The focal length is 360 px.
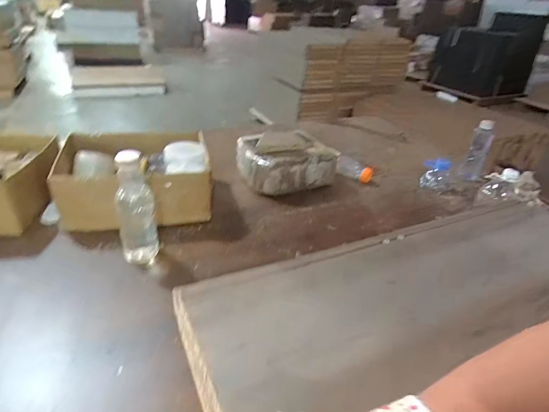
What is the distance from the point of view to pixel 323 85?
8.543ft

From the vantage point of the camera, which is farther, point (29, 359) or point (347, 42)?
point (347, 42)

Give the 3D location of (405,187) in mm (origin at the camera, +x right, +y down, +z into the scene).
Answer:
(368, -52, 1015)

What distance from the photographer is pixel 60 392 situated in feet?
1.518

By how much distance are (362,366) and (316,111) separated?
2.666 metres

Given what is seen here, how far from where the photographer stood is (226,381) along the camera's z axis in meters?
0.367

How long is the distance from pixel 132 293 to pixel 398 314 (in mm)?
425

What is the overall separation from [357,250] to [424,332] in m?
0.164

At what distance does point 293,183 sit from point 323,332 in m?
0.538

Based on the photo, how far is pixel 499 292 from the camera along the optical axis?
50.2 centimetres

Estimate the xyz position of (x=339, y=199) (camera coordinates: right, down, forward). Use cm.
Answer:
(16.8, -1.7, 93.3)

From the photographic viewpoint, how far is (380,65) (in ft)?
8.627

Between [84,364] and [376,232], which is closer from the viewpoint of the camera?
[84,364]

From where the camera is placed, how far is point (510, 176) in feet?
2.774

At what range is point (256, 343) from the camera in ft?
1.337

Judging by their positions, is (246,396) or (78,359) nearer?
(246,396)

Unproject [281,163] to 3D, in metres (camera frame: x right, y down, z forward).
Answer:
(0.017, -0.106, 0.890)

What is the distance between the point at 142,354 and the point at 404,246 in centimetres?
42.7

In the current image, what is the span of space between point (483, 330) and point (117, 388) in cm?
47.1

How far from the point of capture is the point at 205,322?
1.397 feet

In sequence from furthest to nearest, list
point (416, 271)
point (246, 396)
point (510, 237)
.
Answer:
1. point (510, 237)
2. point (416, 271)
3. point (246, 396)

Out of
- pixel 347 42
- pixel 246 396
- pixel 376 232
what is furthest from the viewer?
pixel 347 42

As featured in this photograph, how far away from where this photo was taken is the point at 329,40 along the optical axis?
94.01 inches
